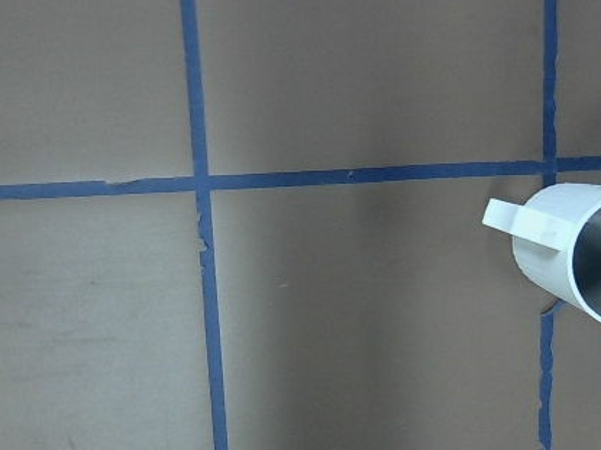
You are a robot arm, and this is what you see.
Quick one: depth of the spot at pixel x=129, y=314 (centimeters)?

46 centimeters

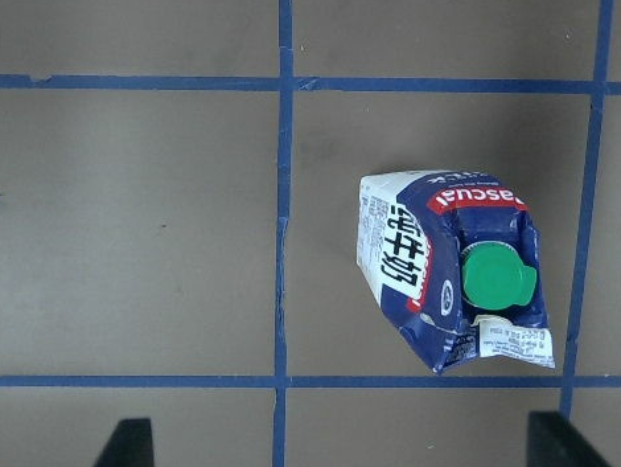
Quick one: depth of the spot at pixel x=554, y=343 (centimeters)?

51 centimeters

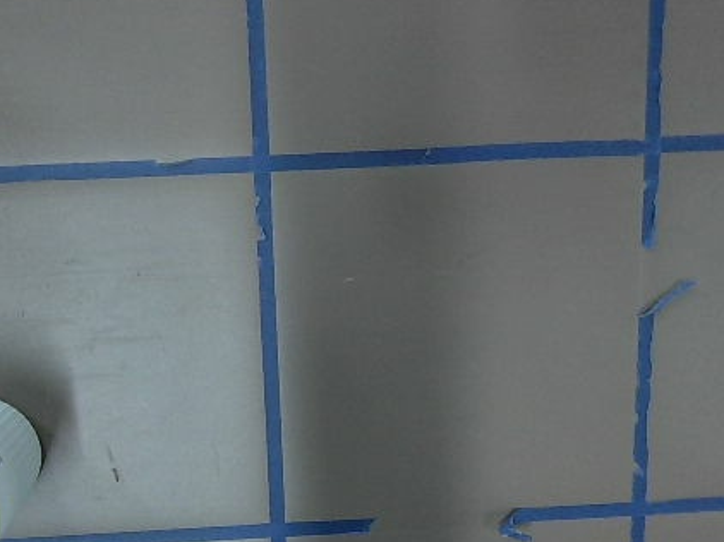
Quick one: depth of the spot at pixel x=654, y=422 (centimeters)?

53 centimeters

